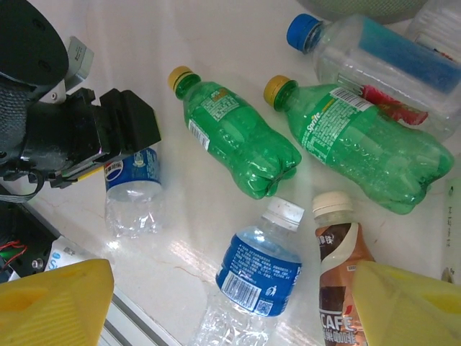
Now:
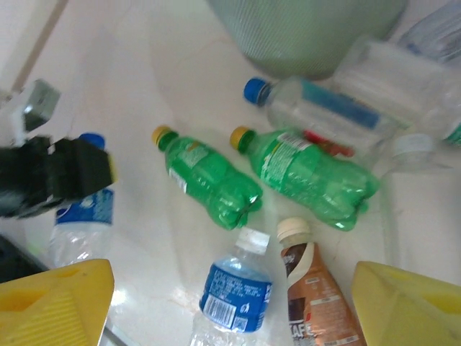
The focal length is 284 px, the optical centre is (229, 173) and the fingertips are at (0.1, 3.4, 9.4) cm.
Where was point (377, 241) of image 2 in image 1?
[434, 229]
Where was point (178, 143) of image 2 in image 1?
[202, 89]
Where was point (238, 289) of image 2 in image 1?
[265, 269]
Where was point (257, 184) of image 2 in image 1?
[295, 148]
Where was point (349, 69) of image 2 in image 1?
[441, 7]
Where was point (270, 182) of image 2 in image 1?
[314, 146]
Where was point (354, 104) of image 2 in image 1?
[436, 57]
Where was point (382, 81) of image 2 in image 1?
out of view
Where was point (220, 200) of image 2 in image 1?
[251, 163]
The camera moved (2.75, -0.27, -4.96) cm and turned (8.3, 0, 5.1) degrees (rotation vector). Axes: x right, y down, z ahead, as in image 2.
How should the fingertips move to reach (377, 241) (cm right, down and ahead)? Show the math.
Match in image 1: (434, 229)
Lens distortion: small
With the camera's turn undone = (434, 229) rotated by (-8.3, 0, -5.1) degrees = (447, 254)
Disparity in x = 447 − 377 = 70 px
Pixels from centre = 447 − 229 = 218 px
Depth = (focal length × move right − pixels from centre × move ahead) / disparity = (284 × 2.75 − 218 × (-4.96)) / 70 = (781 − (-1081.28)) / 70 = 1862.28 / 70 = 26.6 cm
Right of the camera ≈ 14.1 cm
Down from the camera ≈ 6.4 cm
Offset = (right, down, depth) − fingertips = (14.1, 6.4, 26.6) − (0.1, 3.4, 9.4) = (14.0, 3.0, 17.2) cm
If I closed now, would that point be between the fingertips? no
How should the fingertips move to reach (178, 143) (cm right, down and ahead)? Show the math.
Match in image 1: (202, 89)
Lens distortion: small
With the camera's turn undone = (202, 89) rotated by (-8.3, 0, -5.1) degrees = (197, 135)
Disparity in x = 197 − 178 = 19 px
Pixels from centre = 197 − 229 = -32 px
Depth = (focal length × move right − pixels from centre × move ahead) / disparity = (284 × 2.75 − (-32) × (-4.96)) / 19 = (781 − 158.72) / 19 = 622.28 / 19 = 32.8 cm
Right of the camera = (x − centre x) × depth / focal length = (178 − 229) × 32.8 / 284 = -5.9 cm
Down from the camera = (y − centre y) × depth / focal length = (143 − 173) × 32.8 / 284 = -3.5 cm
Offset = (right, down, depth) − fingertips = (-5.9, -3.5, 32.8) − (0.1, 3.4, 9.4) = (-6.0, -6.9, 23.4) cm
If I closed now, would that point be between the fingertips? no
